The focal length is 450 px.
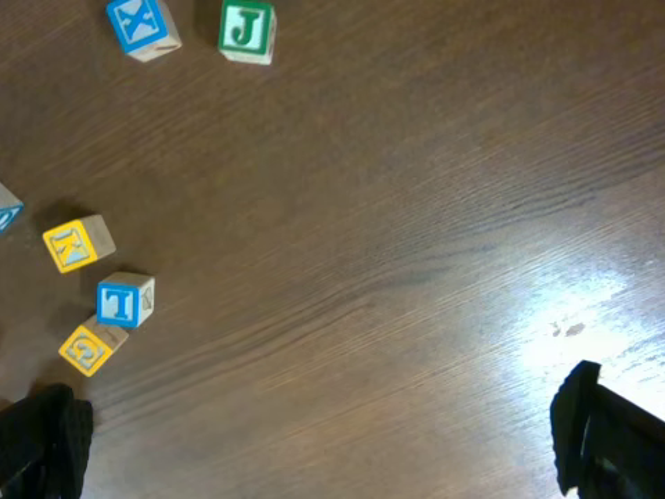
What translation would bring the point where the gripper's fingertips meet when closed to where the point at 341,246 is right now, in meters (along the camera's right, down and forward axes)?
(0.014, -0.037, 0.239)

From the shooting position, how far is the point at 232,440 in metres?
0.365

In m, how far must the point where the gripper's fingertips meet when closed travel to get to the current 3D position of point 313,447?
0.303

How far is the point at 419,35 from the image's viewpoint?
305 mm

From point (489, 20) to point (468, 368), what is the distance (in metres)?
0.250

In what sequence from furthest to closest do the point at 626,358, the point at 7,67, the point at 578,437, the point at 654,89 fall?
the point at 626,358
the point at 654,89
the point at 7,67
the point at 578,437

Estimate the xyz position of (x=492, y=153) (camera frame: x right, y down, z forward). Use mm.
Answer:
(111, -67, 323)

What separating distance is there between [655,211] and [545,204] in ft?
0.259

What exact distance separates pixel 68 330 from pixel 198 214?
14.4 cm

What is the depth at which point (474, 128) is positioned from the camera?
319mm

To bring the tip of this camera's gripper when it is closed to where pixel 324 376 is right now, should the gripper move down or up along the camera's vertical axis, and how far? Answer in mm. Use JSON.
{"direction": "down", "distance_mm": 65}

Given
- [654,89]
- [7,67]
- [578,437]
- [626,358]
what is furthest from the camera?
[626,358]

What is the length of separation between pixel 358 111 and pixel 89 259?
213mm

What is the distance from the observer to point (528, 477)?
0.381 meters

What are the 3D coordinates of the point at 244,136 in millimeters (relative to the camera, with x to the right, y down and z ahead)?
(-62, -80, 314)

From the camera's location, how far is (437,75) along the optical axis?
310 millimetres

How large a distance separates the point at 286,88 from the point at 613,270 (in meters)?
0.272

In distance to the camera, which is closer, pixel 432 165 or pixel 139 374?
pixel 432 165

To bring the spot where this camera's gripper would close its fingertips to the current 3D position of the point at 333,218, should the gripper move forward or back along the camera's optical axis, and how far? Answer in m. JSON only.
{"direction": "forward", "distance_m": 0.234}

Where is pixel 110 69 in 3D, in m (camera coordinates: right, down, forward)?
(-0.155, -0.125, 0.301)

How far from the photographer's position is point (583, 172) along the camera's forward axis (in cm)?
32.8

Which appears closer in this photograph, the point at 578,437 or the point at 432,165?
the point at 578,437

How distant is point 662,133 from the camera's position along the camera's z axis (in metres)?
0.325

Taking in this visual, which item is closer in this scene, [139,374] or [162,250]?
[162,250]

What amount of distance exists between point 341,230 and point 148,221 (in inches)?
5.62

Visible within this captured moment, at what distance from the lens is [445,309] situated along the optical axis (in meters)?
0.347

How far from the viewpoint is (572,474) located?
9.0 centimetres
